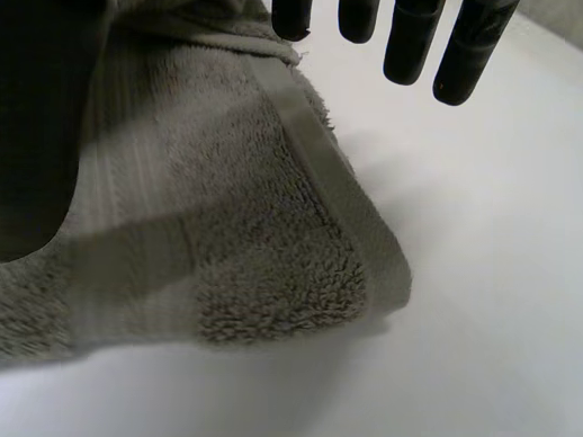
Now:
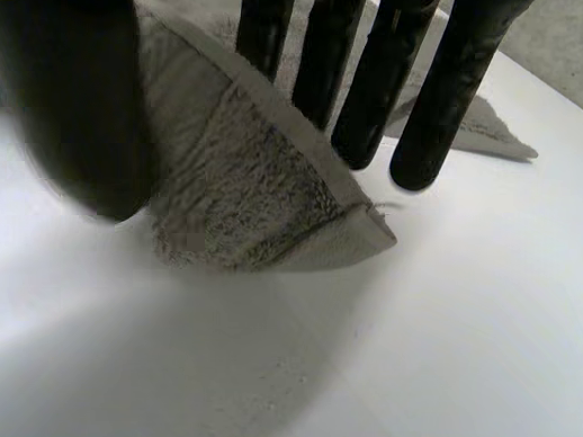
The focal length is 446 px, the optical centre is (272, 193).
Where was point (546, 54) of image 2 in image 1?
out of view
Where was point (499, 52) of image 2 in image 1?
out of view
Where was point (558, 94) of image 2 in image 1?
out of view
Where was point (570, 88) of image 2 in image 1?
out of view
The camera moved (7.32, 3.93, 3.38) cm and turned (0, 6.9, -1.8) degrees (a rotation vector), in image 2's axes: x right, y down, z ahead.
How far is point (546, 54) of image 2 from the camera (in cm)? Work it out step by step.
Same point in image 1: out of view, so can't triangulate
Estimated depth ~ 53.7 cm
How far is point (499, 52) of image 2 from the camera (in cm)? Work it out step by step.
Same point in image 1: out of view, so can't triangulate
Estimated depth ~ 56.6 cm
